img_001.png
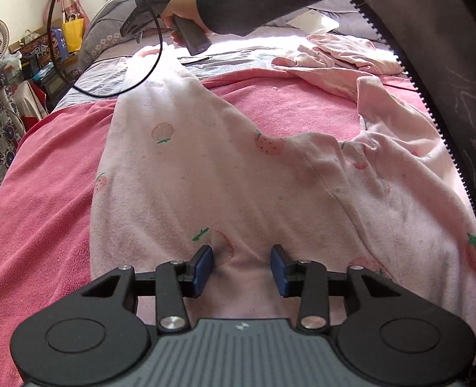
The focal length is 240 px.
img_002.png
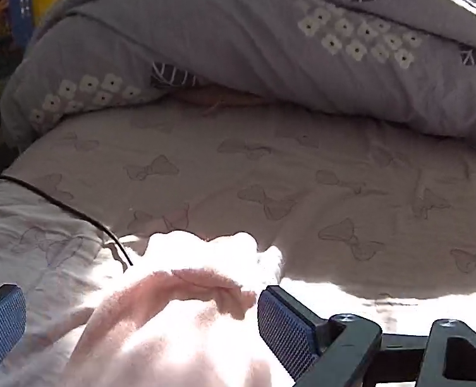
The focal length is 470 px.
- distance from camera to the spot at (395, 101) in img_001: 23.9 cm
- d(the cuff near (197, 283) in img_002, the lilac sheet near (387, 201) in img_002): 19.3 cm
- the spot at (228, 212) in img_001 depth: 16.2 cm
